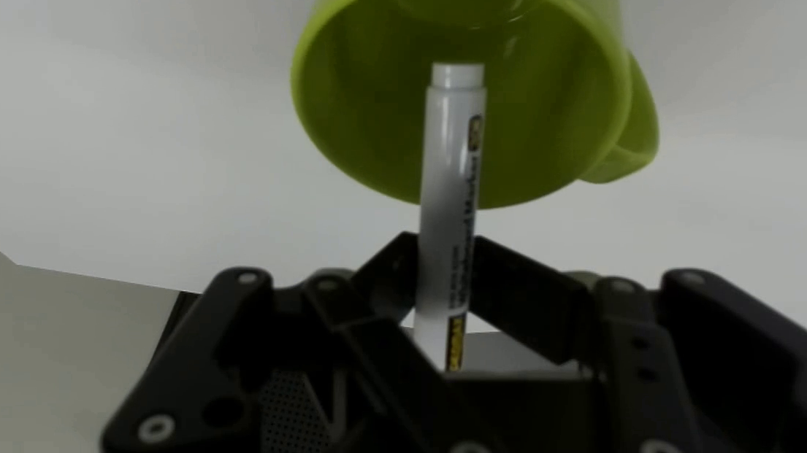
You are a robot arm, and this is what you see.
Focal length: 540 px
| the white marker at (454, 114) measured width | 1.4 cm |
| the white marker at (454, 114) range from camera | 13.3 cm |
